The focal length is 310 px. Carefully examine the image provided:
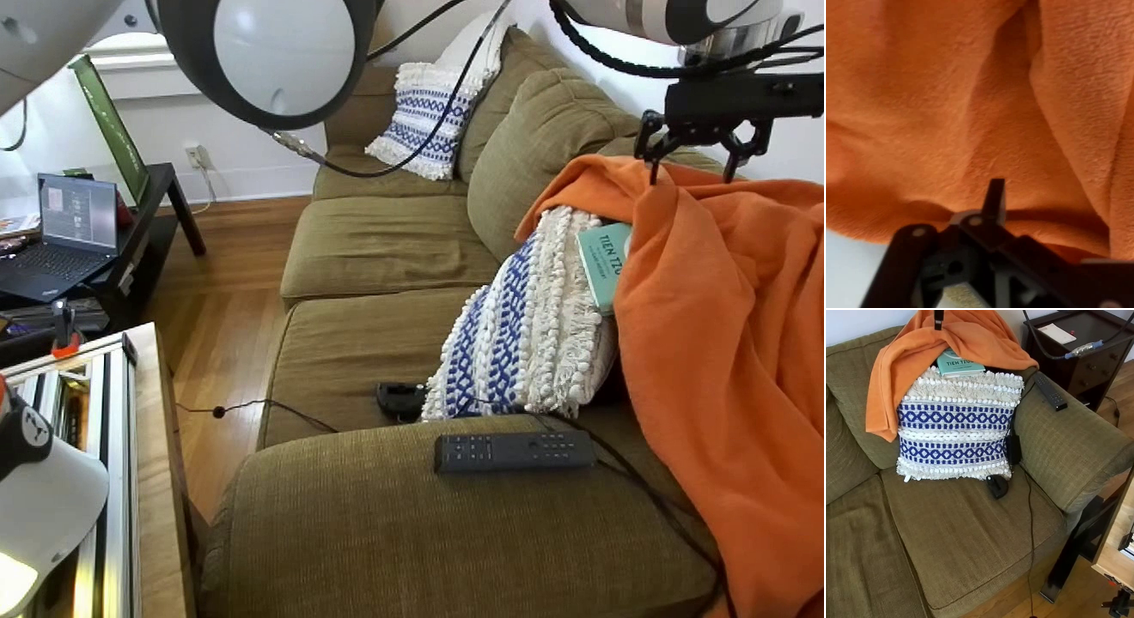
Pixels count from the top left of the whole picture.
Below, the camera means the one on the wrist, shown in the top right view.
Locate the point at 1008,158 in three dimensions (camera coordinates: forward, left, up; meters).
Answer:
(0.193, -0.018, -0.003)

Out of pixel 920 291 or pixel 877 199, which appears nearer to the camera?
pixel 920 291

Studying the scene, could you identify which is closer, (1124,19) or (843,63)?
(1124,19)

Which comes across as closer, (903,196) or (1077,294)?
(1077,294)

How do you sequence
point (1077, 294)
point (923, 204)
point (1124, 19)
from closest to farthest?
point (1077, 294) < point (1124, 19) < point (923, 204)

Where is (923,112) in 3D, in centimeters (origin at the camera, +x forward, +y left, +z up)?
(17.6, 3.0, 2.2)

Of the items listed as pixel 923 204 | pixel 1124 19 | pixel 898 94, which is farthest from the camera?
pixel 923 204

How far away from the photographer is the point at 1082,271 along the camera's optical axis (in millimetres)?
78

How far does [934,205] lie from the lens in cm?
21.2

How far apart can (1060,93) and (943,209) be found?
0.365ft

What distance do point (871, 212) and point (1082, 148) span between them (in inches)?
5.58

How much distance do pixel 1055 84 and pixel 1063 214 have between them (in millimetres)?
91

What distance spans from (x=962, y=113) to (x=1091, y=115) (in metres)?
0.07

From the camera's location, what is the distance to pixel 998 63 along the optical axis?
17.7cm

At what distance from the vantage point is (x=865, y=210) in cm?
21.6

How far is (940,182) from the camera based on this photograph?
202mm

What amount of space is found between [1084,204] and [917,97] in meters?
0.12

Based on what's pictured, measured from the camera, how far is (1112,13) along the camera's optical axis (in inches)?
4.96

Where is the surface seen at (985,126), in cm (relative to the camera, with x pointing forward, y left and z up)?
(19.0, -0.4, 1.7)

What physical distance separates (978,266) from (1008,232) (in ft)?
0.07

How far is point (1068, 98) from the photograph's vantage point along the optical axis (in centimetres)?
14.7

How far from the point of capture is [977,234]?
109 mm

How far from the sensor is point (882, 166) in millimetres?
205
